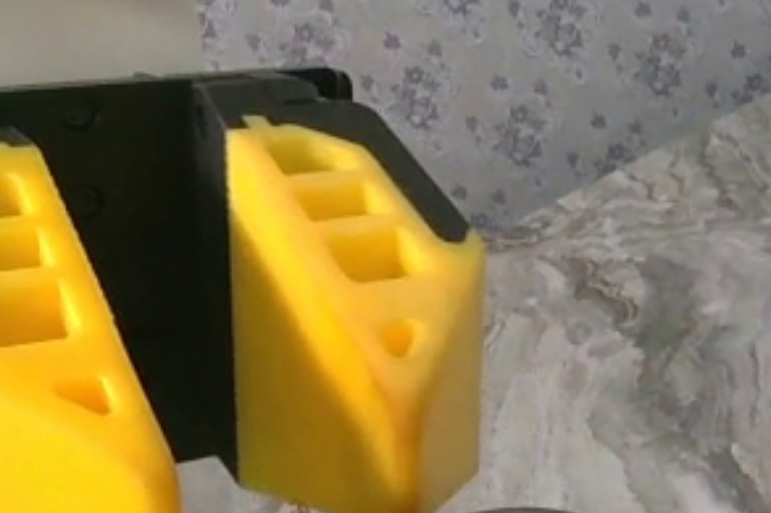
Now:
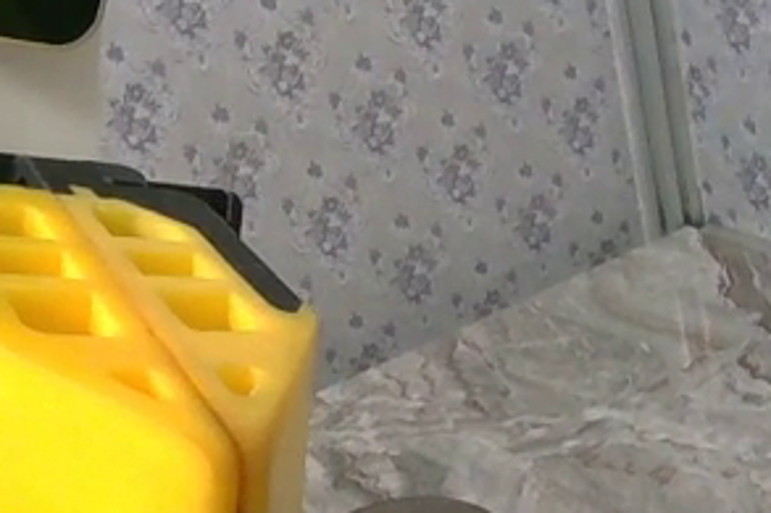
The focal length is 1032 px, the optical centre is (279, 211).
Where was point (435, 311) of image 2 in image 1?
[686, 103]
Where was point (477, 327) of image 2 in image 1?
[733, 118]
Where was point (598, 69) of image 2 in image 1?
out of view
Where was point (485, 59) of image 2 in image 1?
out of view
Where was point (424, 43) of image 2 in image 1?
out of view
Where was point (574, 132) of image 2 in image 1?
out of view
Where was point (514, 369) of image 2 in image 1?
out of view
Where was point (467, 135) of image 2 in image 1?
out of view
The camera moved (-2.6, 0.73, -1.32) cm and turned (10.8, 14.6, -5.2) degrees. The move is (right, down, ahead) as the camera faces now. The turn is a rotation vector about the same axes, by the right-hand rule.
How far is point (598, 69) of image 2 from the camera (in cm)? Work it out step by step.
Match in image 1: out of view, so can't triangulate
Depth: about 84.4 cm
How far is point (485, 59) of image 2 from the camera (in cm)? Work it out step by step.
Match in image 1: out of view, so can't triangulate
Depth: about 80.6 cm
